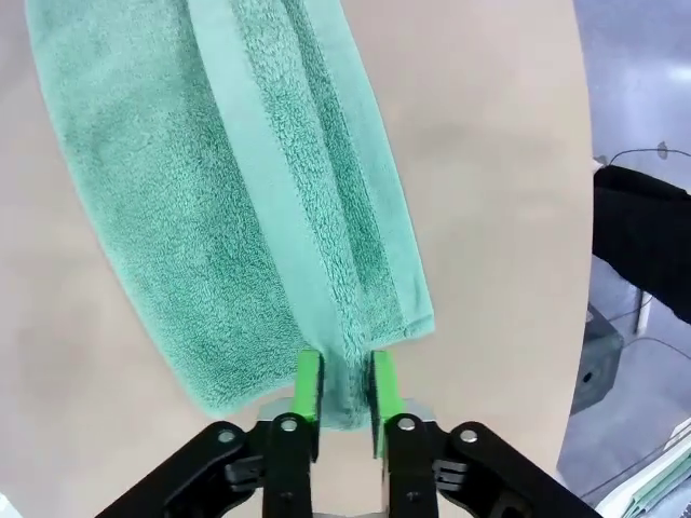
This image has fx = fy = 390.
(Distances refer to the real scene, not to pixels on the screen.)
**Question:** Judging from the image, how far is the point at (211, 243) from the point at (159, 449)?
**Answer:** roughly 16.6 centimeters

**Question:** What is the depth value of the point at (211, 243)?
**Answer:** roughly 19.9 centimeters

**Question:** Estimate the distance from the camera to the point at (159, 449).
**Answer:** roughly 24.1 centimeters

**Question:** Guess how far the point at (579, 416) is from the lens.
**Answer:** roughly 157.2 centimeters

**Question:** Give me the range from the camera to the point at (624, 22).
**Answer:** roughly 102.0 centimeters

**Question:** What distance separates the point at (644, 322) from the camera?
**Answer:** roughly 141.1 centimeters

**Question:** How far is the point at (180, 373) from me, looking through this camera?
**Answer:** roughly 22.1 centimeters

